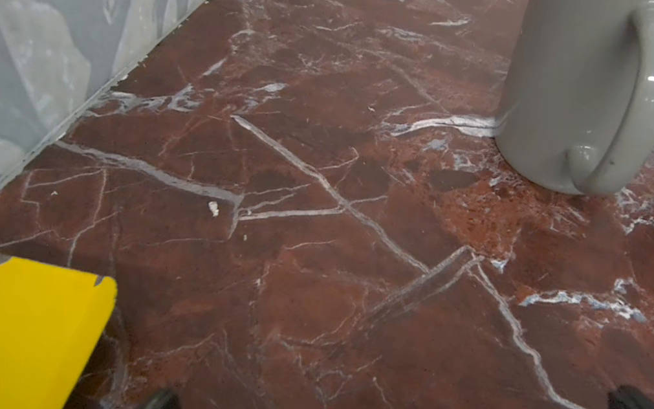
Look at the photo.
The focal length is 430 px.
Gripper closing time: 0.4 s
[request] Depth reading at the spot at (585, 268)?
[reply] 7.6 inches
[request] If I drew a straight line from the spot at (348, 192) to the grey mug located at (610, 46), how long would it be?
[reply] 5.3 inches
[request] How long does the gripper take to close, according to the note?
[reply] 0.4 seconds
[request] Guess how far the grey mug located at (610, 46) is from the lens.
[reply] 6.1 inches
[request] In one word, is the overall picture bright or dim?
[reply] Dim
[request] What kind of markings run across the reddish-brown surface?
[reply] Pale, marble-like veins
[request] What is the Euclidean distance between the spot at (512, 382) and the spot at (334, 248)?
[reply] 3.6 inches
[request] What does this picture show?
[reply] A grey mug and part of a yellow object rest on a reddish-brown, marble-patterned surface beside a grey and white patterned edge.
